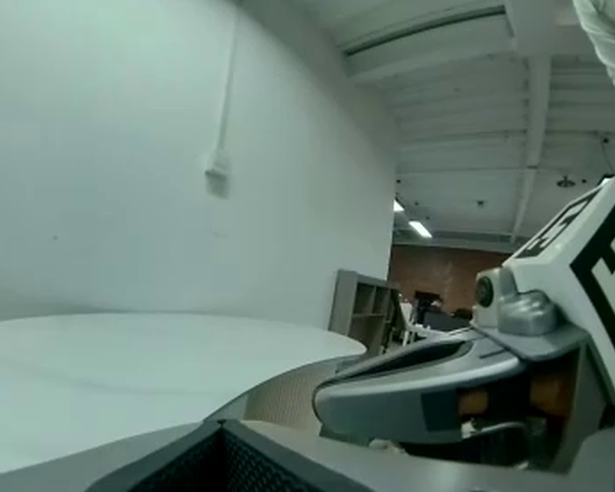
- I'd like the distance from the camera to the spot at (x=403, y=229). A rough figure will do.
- Looks like 5.9m.
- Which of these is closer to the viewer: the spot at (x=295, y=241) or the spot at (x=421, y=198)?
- The spot at (x=295, y=241), by the look of it.
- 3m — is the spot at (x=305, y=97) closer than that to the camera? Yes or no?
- yes
